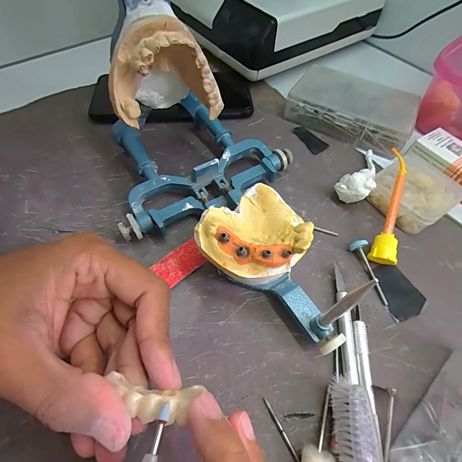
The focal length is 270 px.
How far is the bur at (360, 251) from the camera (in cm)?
18.9
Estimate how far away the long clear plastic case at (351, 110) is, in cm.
26.9
